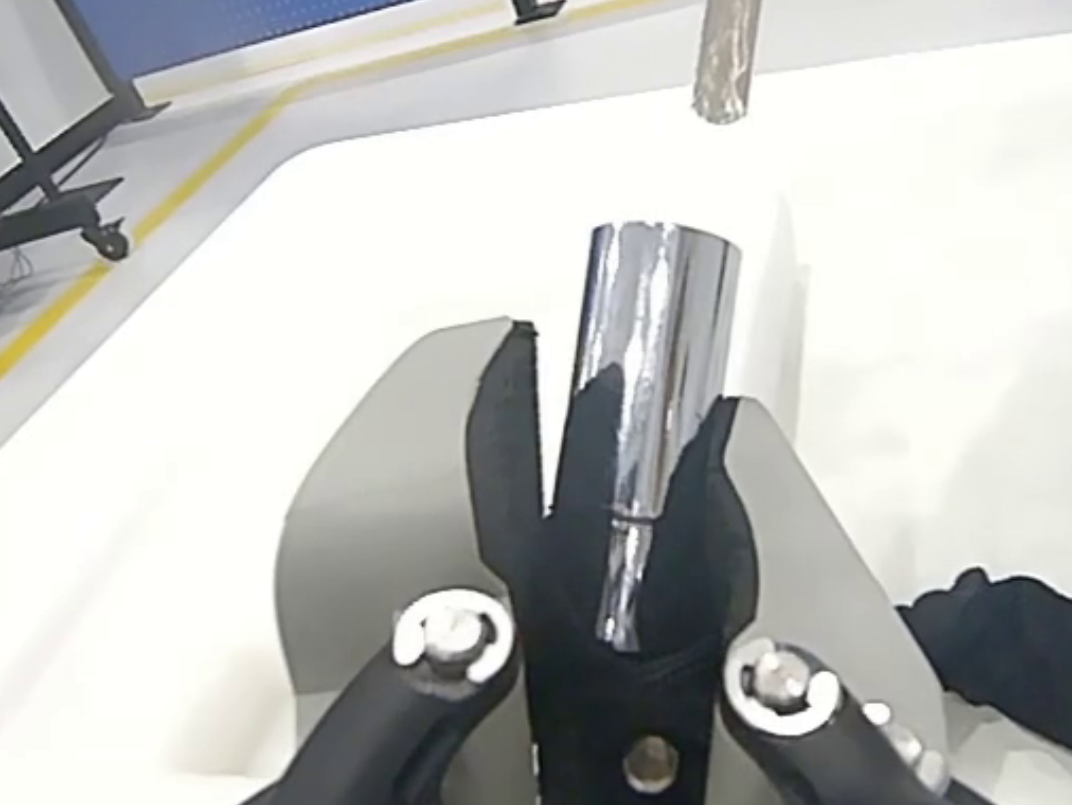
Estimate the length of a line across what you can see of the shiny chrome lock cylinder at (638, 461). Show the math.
True span ≈ 4.9 cm
Opposite edges: (614, 649), (670, 223)
Span in the image = sqrt((670 - 614)^2 + (649 - 223)^2) = 430 px
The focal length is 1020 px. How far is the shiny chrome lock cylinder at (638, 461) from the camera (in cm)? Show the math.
Distance = focal length * true span / span in the image = 1020 * 4.9 / 430 = 11.6 cm
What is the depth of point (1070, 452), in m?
0.300
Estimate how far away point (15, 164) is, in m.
3.168
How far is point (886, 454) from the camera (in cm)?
31.9
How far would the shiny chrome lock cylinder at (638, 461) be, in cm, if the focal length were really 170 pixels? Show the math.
Distance = focal length * true span / span in the image = 170 * 4.9 / 430 = 1.9 cm
